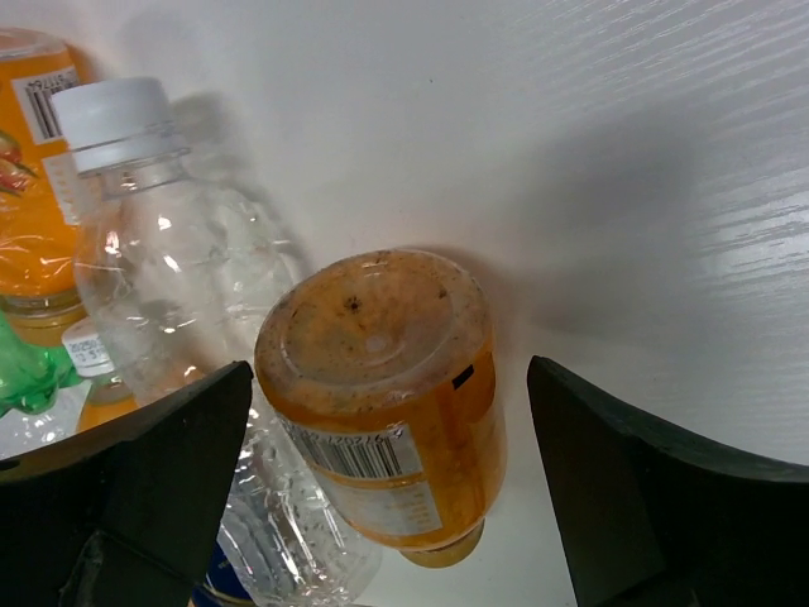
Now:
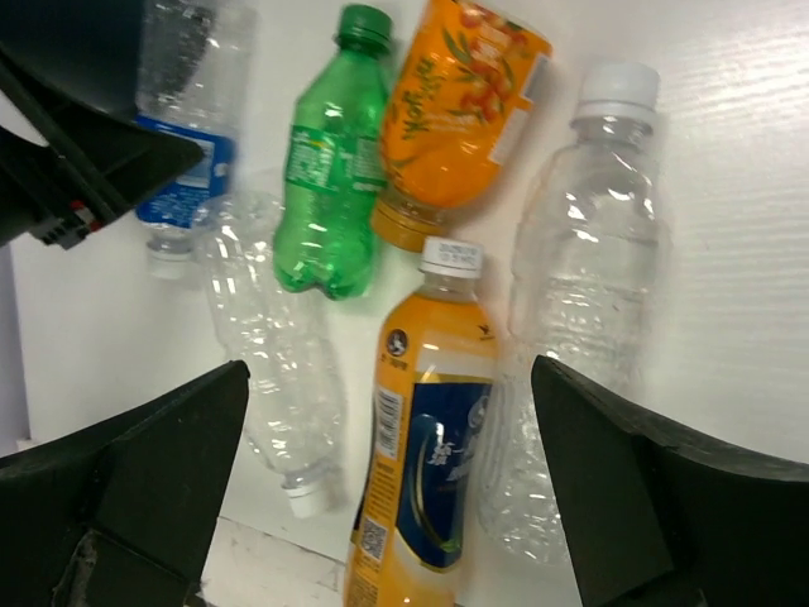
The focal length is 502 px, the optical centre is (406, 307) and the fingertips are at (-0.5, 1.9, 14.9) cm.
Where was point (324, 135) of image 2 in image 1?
out of view
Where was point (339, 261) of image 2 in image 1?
[11, 372]
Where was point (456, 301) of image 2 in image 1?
[120, 398]
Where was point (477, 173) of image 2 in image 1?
[70, 243]
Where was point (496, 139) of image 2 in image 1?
[56, 201]
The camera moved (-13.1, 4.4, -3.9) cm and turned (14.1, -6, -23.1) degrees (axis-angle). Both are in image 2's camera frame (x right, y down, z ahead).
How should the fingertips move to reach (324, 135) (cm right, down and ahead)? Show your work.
In image 1: out of view, so can't triangulate
Estimated depth ≈ 26.1 cm
Right of the camera = (x - centre x) * depth / focal length = (324 - 406) * 26.1 / 502 = -4.3 cm
Down from the camera = (y - centre y) * depth / focal length = (135 - 307) * 26.1 / 502 = -8.9 cm
From the fingertips = (right, down, depth) - fingertips = (-4.3, -8.9, 26.1) - (-0.5, 1.9, 14.9) = (-3.8, -10.8, 11.2) cm
Between the fingers? no
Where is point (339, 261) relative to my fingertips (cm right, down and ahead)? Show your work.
In image 1: (11, 372)
Lens distortion: small
Without the rotation = (11, 372) rotated by (-14.1, 6, 23.1) degrees = (63, 344)
Disparity in x = 63 - 339 = -276 px
Pixels from centre = 63 - 406 = -343 px
Depth = (focal length * move right - pixels from centre * move ahead) / disparity = (502 * (-13.1) - (-343) * (-3.9)) / (-276) = (-6576.2 - 1337.7) / (-276) = -7913.9 / (-276) = 28.7 cm
Right of the camera = (x - centre x) * depth / focal length = (339 - 406) * 28.7 / 502 = -3.8 cm
Down from the camera = (y - centre y) * depth / focal length = (261 - 307) * 28.7 / 502 = -2.6 cm
From the fingertips = (right, down, depth) - fingertips = (-3.8, -2.6, 28.7) - (-0.5, 1.9, 14.9) = (-3.3, -4.5, 13.8) cm
Between the fingers? no
